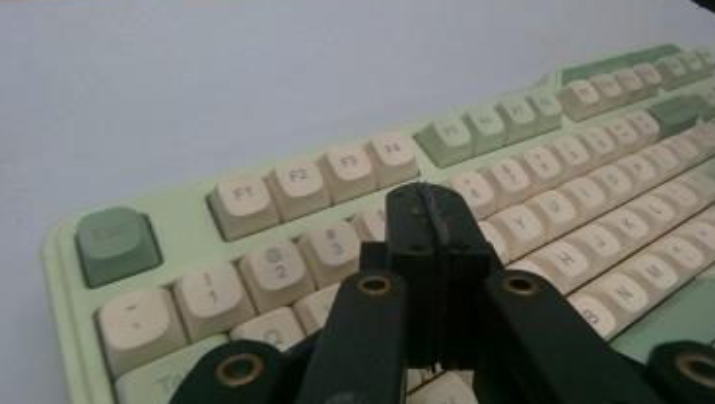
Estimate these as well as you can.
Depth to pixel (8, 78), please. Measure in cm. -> 21.6 cm
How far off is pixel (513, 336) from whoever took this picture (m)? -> 0.060 m
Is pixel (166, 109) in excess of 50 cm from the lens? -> nope
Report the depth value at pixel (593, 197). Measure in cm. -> 16.3 cm
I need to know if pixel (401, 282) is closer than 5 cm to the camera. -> nope
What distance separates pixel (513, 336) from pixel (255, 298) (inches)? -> 3.1 in
